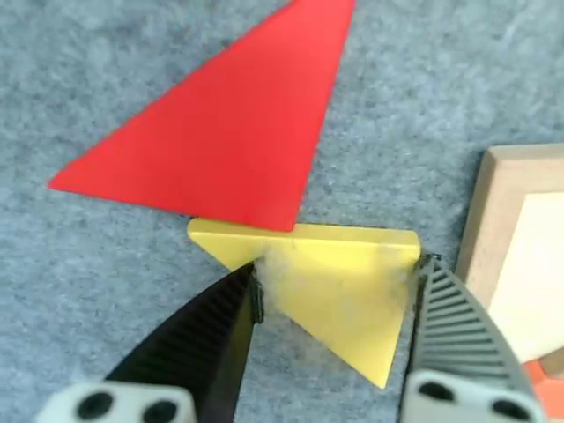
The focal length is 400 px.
The distance separating the surface at (168, 92) and the surface at (140, 247) is roughly 4.9 cm.
The surface at (258, 209) lies at roughly 10.0 cm from the camera.
Checking the surface at (168, 92) against the surface at (340, 318), the farther from the camera turns out to be the surface at (340, 318).
The estimated depth of the surface at (140, 247) from the camera is 11.4 cm.
The surface at (531, 75) and the surface at (288, 275) differ in depth, and the closer of them is the surface at (531, 75).
Relative to the camera, the surface at (66, 133) sits at a depth of 9.4 cm.
